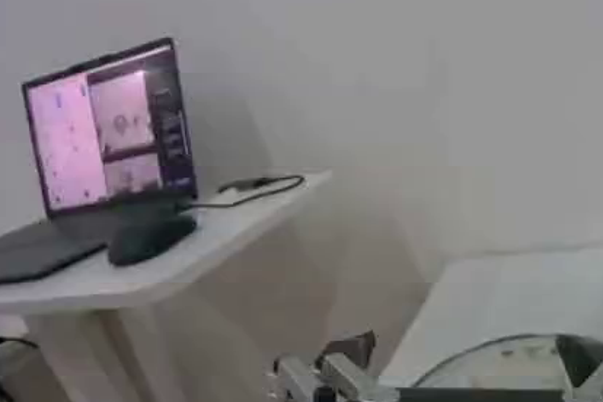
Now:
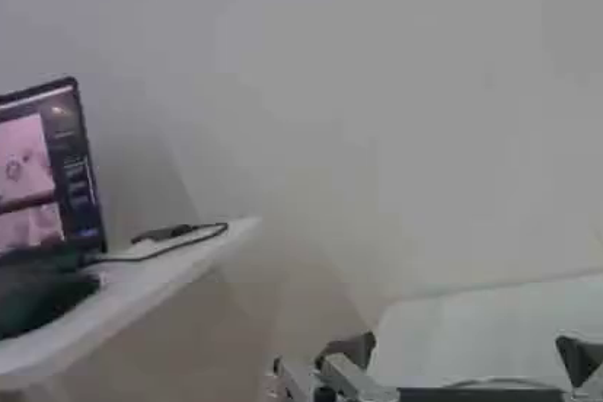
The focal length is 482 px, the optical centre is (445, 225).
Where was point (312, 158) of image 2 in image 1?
[382, 117]
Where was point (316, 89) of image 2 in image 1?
[388, 49]
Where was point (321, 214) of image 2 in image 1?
[388, 172]
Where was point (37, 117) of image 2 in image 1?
[139, 74]
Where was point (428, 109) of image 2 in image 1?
[497, 70]
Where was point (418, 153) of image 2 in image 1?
[485, 114]
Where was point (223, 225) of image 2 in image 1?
[299, 178]
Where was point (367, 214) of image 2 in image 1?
[433, 173]
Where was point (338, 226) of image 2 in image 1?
[404, 184]
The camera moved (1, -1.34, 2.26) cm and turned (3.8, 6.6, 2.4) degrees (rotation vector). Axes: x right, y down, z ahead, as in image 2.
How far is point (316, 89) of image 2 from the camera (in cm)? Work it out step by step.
In image 1: (388, 49)
Lens distortion: small
With the camera's turn undone = (388, 49) rotated by (-3.8, -6.6, -2.4) degrees = (326, 85)
Disparity in x = 326 - 316 = 10 px
Pixels from centre = 326 - 445 = -119 px
Depth = (focal length * move right - pixels from centre * move ahead) / disparity = (482 * 1 - (-119) * 2.26) / 10 = (482 - (-268.94)) / 10 = 750.94 / 10 = 75.1 cm
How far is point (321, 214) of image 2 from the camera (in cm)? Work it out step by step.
In image 1: (388, 172)
Lens distortion: small
With the camera's turn undone = (388, 172) rotated by (-3.8, -6.6, -2.4) degrees = (330, 207)
Disparity in x = 330 - 321 = 9 px, too small to triangulate
Estimated depth ≈ 81.8 cm
